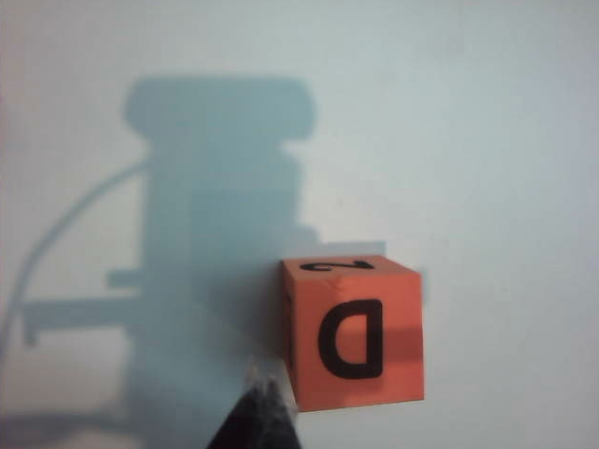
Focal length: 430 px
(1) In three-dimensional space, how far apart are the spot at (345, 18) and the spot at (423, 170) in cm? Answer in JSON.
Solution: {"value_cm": 8.4}
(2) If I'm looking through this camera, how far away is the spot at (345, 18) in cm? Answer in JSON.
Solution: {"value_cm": 21.1}
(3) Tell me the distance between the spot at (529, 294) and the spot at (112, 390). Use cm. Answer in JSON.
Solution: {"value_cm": 21.7}
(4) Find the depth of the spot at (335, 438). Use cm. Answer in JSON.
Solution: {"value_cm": 22.1}
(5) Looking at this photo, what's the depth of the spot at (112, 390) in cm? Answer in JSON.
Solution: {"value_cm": 20.4}
